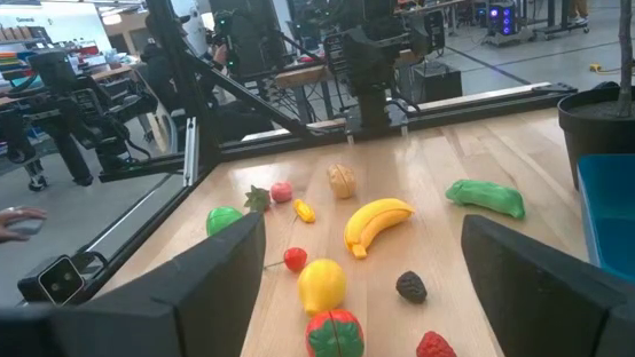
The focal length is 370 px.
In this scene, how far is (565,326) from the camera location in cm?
6.7

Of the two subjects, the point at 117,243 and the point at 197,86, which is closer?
the point at 117,243

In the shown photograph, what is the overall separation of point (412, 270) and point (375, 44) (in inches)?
13.63

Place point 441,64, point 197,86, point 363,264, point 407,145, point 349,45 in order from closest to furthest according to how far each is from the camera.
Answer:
point 363,264, point 349,45, point 407,145, point 197,86, point 441,64

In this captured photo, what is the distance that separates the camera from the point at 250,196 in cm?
55.0

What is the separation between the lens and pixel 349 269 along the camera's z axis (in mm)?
389

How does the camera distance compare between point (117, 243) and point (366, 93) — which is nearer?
point (117, 243)

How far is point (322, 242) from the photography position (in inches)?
17.62

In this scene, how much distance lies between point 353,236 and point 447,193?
138mm

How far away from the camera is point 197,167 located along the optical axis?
76.8 cm

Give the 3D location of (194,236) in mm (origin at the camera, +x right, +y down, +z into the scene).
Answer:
(-175, 82, 538)

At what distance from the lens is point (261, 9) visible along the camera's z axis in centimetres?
207.9

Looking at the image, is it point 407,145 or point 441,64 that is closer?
point 407,145

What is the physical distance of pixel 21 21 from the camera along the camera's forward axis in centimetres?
382.8

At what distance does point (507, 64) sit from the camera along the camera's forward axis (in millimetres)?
4078

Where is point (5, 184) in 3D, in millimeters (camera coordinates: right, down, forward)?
(-3527, 72, 4317)

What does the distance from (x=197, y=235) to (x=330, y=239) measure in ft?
0.681

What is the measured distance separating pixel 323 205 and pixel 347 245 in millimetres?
135

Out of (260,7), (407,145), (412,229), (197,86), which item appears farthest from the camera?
(260,7)

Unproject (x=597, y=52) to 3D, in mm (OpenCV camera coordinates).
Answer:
(2910, -1313, 3695)

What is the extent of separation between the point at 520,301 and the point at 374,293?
28.0cm

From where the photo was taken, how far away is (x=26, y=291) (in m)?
0.403

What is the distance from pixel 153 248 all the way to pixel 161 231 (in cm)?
5.0
